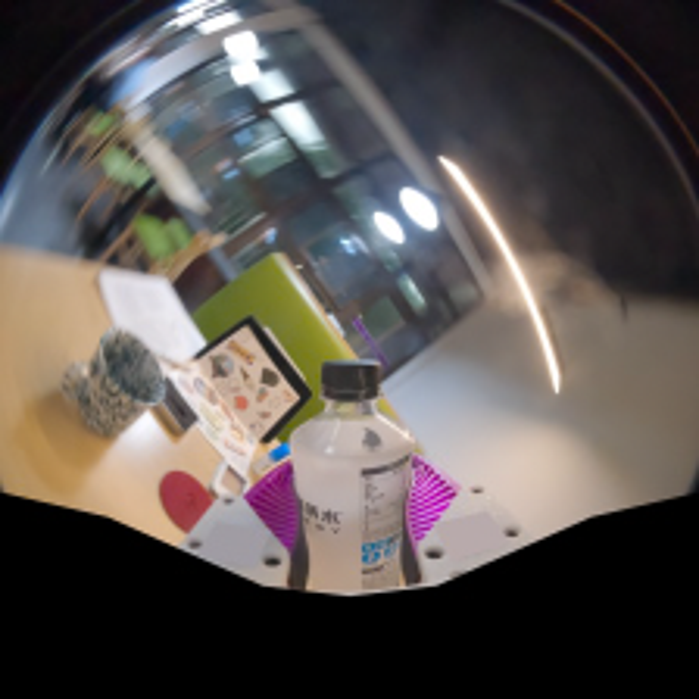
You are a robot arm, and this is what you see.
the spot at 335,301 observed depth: 2.9 m
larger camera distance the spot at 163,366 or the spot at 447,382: the spot at 447,382
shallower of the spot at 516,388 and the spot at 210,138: the spot at 516,388
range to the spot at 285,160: 2.4 m
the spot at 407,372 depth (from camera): 2.9 m
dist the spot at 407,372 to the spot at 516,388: 1.4 m
